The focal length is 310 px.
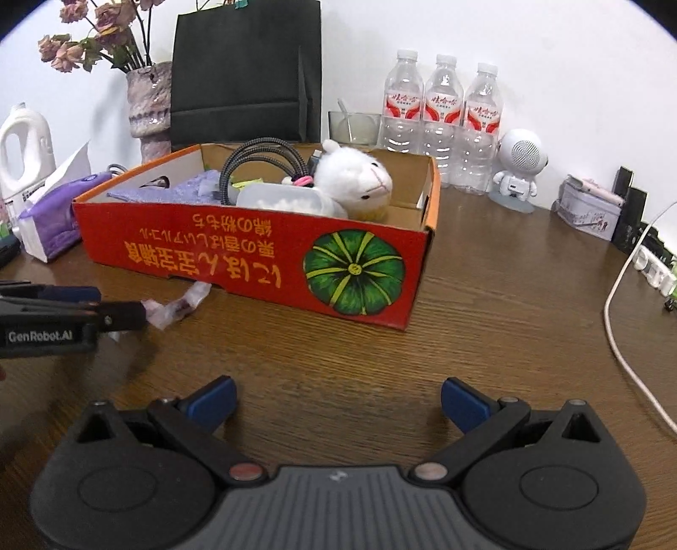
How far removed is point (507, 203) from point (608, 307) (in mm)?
261

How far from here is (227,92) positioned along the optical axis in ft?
1.29

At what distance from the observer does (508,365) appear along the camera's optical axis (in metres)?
0.18

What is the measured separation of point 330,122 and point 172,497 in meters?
0.54

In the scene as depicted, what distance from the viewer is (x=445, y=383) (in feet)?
0.43

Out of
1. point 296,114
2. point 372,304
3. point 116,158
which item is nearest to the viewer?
point 372,304

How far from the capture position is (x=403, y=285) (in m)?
0.17

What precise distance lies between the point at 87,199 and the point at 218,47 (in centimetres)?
33.4

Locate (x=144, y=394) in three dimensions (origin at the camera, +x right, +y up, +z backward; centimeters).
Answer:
(-11.0, -5.1, -14.8)

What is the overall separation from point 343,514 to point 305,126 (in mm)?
494

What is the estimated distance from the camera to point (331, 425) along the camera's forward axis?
0.14 metres

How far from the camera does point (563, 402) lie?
0.15m

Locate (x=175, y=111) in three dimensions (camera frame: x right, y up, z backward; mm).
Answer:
(-289, 340, -421)

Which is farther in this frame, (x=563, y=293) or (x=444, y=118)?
(x=444, y=118)

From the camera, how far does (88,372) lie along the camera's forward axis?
15.3cm

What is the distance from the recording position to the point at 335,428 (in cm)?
14.4

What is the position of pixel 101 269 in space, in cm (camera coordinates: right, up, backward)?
(-23.9, 3.5, -24.7)

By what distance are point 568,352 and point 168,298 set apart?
0.30 meters

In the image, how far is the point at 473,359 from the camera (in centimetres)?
18.1

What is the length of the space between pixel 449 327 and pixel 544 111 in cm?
46.9

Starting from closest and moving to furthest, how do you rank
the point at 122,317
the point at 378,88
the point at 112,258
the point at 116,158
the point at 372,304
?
the point at 122,317 < the point at 372,304 < the point at 112,258 < the point at 378,88 < the point at 116,158

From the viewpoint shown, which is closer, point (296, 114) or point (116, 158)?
point (296, 114)
